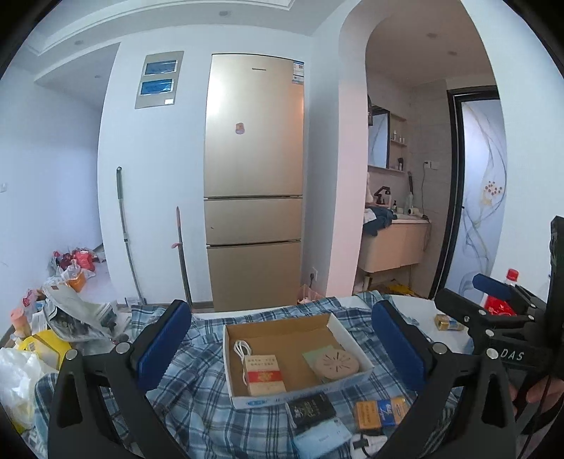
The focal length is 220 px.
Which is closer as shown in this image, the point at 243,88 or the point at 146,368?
the point at 146,368

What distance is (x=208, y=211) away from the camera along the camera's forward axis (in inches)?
41.37

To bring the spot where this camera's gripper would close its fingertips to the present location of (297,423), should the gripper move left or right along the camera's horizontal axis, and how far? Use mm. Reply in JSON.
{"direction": "right", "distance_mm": 22}

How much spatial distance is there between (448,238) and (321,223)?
4.345ft

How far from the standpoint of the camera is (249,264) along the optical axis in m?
1.19

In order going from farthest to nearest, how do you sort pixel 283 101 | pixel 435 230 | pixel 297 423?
pixel 435 230, pixel 283 101, pixel 297 423

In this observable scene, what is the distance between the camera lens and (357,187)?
134.9 centimetres

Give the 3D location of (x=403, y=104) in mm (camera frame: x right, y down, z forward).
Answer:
(1312, -1445, 1747)

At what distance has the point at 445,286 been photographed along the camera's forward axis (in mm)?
1680

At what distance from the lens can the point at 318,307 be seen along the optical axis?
22.39 inches

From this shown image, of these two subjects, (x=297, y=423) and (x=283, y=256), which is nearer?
(x=297, y=423)

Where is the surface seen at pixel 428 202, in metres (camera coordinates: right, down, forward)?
(1.471, -0.356, 1.804)

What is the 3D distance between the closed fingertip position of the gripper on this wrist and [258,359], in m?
0.26

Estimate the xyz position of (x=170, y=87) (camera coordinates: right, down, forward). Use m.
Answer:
(-0.837, -1.127, 1.173)

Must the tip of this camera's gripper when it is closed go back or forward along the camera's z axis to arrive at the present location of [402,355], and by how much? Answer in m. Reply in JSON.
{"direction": "back", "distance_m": 0.061}

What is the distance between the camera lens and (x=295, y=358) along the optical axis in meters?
0.38

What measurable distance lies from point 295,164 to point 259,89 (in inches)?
18.30

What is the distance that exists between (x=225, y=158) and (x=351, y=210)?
33.65 inches

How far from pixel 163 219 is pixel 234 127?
0.90 m

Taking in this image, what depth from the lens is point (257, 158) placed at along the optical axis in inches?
41.26

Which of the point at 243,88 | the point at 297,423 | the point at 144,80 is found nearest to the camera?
the point at 297,423

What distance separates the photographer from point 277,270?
4.078 ft

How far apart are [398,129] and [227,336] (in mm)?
2330

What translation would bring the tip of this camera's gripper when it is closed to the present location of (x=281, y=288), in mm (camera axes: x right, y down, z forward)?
(-1, 268, 1154)

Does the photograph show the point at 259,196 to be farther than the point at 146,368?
Yes

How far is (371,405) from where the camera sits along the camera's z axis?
0.782 ft

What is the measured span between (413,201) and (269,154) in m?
1.72
